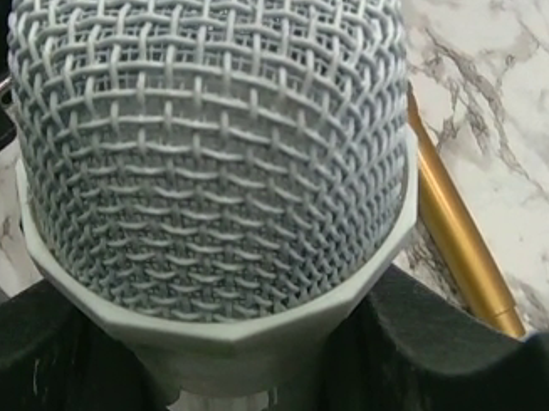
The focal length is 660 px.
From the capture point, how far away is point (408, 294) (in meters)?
0.09

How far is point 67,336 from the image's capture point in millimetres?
82

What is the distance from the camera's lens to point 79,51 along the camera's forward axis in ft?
0.21

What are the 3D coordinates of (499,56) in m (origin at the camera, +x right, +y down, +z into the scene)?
(0.203, -0.135, 0.587)

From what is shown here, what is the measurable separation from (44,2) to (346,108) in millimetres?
34

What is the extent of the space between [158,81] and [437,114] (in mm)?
519

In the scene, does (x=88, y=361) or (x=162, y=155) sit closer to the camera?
(x=162, y=155)

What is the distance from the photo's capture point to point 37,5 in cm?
6.7

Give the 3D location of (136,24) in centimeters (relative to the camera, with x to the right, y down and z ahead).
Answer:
(-1.4, -1.8, 6.3)

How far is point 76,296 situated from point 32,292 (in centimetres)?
2.2

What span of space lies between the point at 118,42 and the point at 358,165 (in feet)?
0.09

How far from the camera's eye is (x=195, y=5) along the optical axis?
6.3cm

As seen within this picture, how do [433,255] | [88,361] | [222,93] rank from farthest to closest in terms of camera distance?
[433,255] → [88,361] → [222,93]

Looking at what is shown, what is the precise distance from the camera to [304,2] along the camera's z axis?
6.4 centimetres

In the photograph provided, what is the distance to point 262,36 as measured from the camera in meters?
0.06

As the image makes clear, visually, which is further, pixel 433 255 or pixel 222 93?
pixel 433 255

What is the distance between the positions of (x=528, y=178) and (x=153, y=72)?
532 millimetres

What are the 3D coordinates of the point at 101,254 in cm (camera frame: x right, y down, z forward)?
(-1.9, 0.5, 7.4)

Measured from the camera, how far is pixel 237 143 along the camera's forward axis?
0.06 metres

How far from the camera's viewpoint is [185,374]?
0.09m

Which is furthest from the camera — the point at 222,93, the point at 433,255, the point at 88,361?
the point at 433,255
